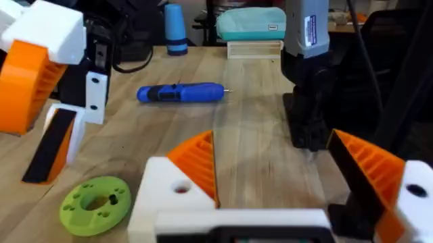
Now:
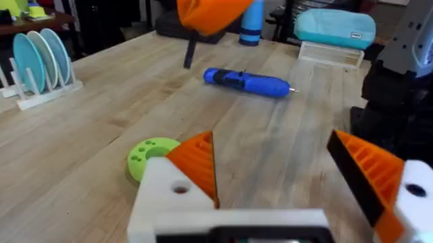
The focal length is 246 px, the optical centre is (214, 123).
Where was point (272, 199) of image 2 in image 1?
[228, 204]
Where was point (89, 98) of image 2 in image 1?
[10, 151]
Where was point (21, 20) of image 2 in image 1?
out of view
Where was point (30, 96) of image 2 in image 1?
out of view
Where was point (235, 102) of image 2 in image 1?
[175, 115]
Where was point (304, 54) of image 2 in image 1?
[231, 53]
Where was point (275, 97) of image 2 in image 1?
[213, 101]
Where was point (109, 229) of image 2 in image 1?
out of view
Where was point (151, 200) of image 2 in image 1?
on the gripper
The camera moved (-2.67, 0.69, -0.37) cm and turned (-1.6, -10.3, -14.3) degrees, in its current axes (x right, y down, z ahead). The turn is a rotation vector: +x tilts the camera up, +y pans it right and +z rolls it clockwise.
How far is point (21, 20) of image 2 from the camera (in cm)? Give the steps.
Match in image 1: out of view, so can't triangulate
Depth ≈ 126.9 cm
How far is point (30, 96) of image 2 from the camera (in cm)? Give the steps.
Match in image 1: out of view, so can't triangulate
Depth ≈ 48.5 cm
